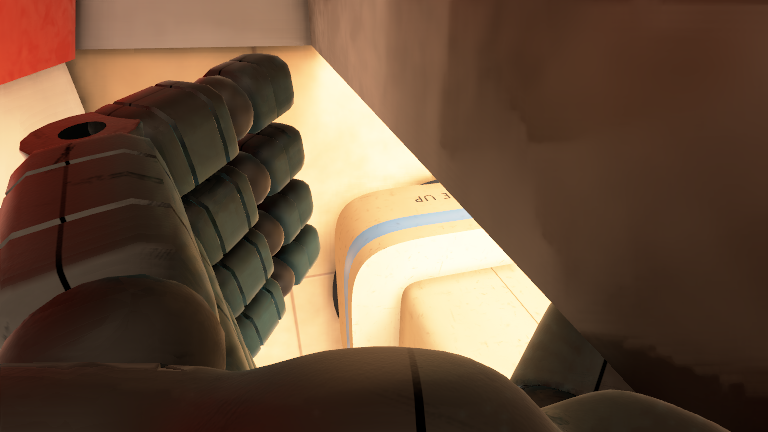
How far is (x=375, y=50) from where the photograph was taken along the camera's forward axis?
22.3 centimetres

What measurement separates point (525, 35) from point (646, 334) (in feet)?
0.236

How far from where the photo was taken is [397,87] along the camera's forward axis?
0.630ft

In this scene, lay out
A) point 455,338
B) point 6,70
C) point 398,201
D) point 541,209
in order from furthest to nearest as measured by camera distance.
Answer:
point 398,201 > point 455,338 > point 6,70 > point 541,209

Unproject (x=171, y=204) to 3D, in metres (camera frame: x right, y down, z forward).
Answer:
(-0.039, -0.002, 0.067)

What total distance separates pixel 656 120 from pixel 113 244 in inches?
3.47

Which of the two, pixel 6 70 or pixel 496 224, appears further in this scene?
pixel 6 70

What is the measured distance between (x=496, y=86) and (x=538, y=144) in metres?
0.025

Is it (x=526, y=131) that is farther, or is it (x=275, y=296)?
(x=275, y=296)

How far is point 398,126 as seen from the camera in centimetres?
19.9

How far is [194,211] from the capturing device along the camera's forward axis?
11.1 cm

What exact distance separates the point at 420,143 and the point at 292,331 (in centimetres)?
79.6

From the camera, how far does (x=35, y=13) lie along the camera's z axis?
1.236ft

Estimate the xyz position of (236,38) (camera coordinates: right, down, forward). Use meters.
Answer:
(-0.213, -0.256, 0.531)

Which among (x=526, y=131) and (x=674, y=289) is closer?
(x=674, y=289)

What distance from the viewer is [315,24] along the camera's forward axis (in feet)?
1.582

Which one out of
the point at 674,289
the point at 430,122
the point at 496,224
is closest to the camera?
the point at 674,289

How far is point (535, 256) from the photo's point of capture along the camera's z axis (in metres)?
0.099

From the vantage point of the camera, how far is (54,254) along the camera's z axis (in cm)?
5.2

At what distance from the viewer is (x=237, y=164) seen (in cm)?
13.5

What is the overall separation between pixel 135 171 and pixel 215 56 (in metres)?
0.567

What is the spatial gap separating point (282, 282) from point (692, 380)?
148mm

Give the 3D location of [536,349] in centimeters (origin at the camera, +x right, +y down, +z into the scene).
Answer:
(3.8, 3.3, 9.1)
